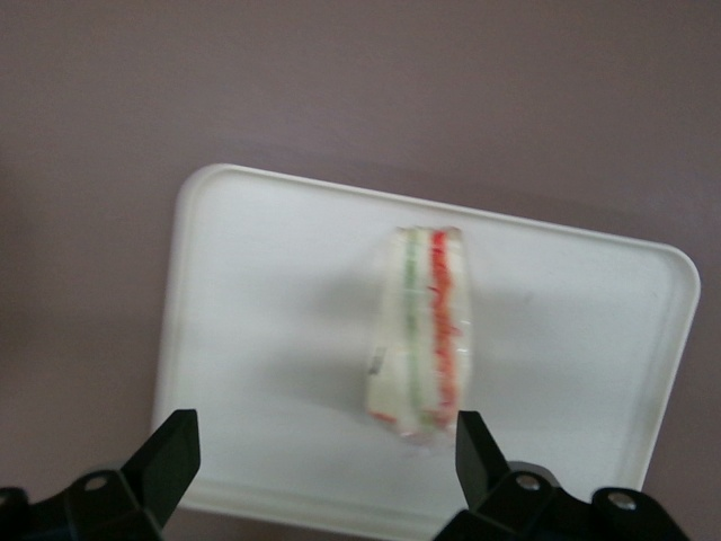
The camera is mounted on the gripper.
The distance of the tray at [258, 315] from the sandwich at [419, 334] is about 121 millimeters.
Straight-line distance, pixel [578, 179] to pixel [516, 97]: 74 millimeters.
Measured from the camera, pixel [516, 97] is 306 millimeters away.
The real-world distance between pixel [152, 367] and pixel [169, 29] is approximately 245 millimeters.
